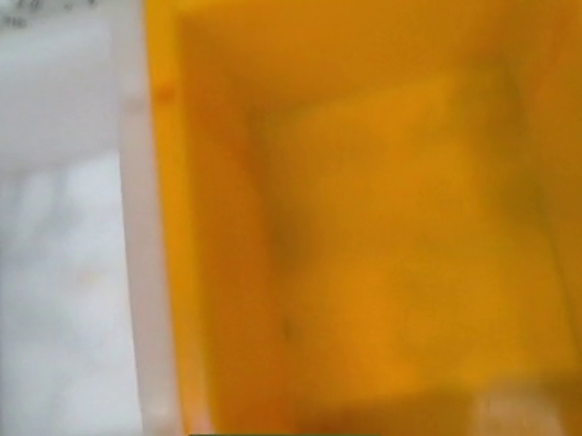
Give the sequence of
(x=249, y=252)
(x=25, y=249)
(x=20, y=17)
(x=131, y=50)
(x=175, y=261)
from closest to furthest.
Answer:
(x=175, y=261)
(x=131, y=50)
(x=249, y=252)
(x=25, y=249)
(x=20, y=17)

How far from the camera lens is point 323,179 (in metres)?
0.228

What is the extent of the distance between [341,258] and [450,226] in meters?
0.041

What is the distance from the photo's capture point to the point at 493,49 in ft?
0.705

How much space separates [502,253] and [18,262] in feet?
0.638

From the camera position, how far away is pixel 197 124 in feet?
0.557

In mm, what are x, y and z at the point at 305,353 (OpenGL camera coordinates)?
(5, -49, -214)

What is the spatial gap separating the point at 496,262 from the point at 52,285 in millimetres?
175

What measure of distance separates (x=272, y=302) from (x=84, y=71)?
0.330 feet

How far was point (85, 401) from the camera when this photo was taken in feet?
0.744

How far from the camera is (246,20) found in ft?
0.590

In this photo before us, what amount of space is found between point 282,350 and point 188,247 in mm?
78

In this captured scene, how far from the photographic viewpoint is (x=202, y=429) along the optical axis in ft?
0.451

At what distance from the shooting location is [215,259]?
16.2 centimetres

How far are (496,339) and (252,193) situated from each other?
10.0 centimetres

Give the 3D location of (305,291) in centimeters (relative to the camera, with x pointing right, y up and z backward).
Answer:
(0.5, -2.7, -21.9)

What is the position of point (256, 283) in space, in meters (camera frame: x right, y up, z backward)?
(-0.011, -0.022, -0.198)

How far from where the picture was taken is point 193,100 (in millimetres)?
170

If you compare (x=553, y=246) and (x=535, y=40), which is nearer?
(x=535, y=40)

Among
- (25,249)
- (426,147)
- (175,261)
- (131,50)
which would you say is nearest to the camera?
(175,261)

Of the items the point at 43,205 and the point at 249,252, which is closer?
the point at 249,252

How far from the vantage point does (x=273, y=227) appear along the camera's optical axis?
22.8 cm

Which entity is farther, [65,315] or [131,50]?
[65,315]
